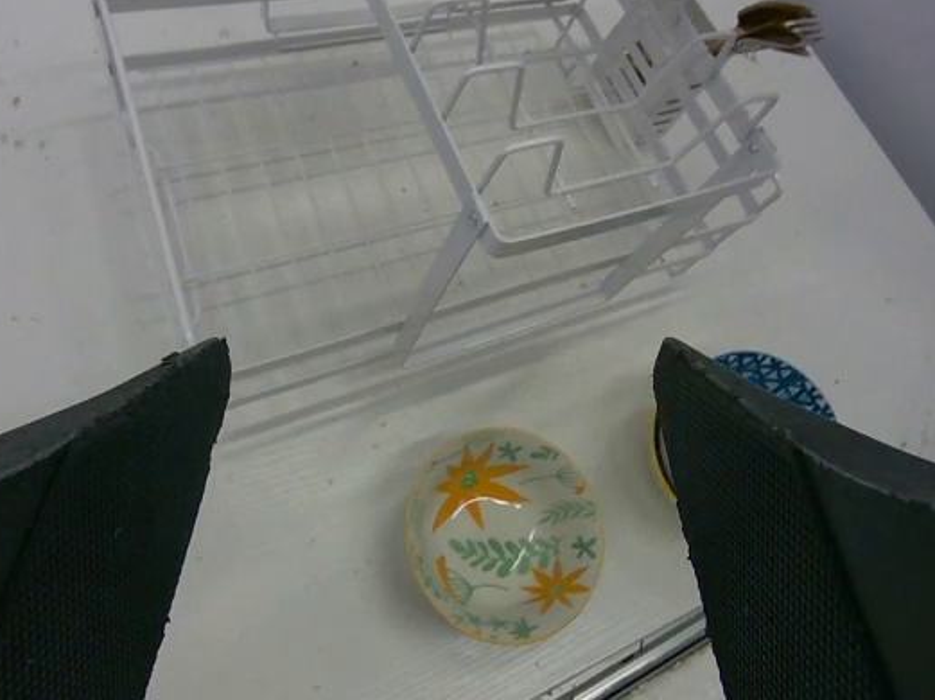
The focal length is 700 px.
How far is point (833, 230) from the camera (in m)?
0.674
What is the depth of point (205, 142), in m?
0.526
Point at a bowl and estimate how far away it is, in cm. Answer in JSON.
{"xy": [503, 519], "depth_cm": 46.0}
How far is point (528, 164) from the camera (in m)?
0.606
